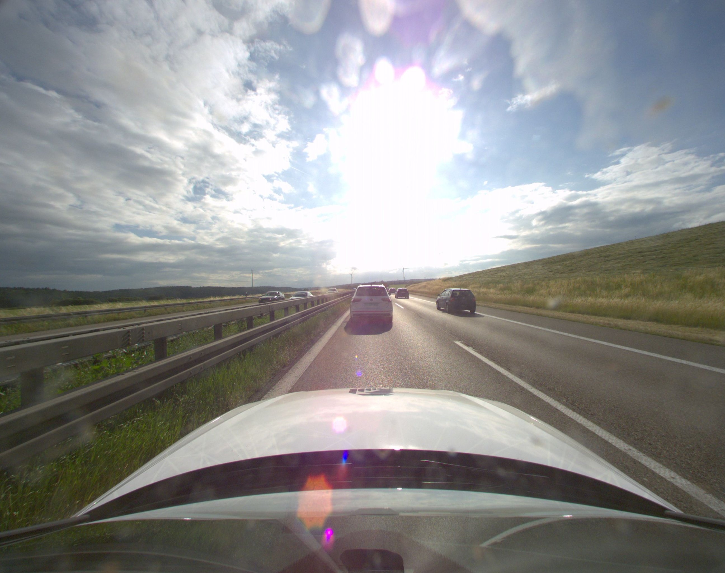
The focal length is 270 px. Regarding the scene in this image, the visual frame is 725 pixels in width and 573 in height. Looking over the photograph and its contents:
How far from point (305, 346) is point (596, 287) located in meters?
28.8

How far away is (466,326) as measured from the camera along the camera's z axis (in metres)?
10.2

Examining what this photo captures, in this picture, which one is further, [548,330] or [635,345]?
[548,330]

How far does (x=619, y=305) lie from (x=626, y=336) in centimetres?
784

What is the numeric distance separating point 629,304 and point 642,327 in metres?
5.64

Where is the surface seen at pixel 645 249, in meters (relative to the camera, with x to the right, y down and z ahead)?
(54.04, -6.75, 52.67)

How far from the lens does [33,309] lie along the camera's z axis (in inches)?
571

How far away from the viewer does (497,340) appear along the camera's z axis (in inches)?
295

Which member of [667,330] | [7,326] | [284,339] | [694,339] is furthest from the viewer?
[7,326]

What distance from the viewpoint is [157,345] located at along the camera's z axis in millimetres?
3489

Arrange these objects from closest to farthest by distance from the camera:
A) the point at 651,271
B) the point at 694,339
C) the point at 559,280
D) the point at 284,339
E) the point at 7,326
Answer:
the point at 284,339 < the point at 694,339 < the point at 7,326 < the point at 651,271 < the point at 559,280

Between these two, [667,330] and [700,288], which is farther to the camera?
[700,288]

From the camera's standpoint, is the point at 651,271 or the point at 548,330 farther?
the point at 651,271

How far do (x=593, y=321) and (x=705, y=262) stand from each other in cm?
3227

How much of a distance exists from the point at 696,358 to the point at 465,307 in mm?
9523

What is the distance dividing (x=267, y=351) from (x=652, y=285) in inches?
1099

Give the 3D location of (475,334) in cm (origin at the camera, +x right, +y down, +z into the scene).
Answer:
(336, 154, 848)

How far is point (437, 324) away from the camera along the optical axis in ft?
35.8

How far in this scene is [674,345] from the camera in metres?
6.96

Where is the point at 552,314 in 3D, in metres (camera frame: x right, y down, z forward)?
(9.62, 1.55, 14.15)

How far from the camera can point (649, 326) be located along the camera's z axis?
10206 millimetres

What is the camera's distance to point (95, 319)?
15.9 m

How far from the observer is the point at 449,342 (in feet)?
24.2
